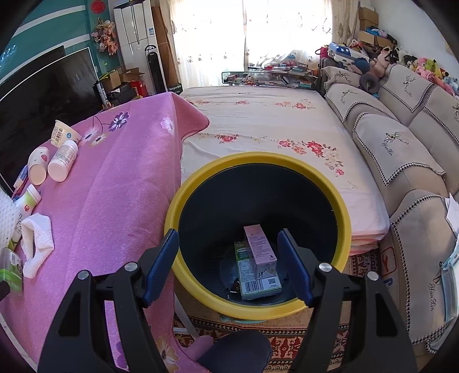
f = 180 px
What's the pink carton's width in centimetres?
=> 3.8 cm
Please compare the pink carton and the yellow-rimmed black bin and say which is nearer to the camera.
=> the yellow-rimmed black bin
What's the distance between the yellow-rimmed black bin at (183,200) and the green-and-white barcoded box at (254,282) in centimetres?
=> 20.2 cm
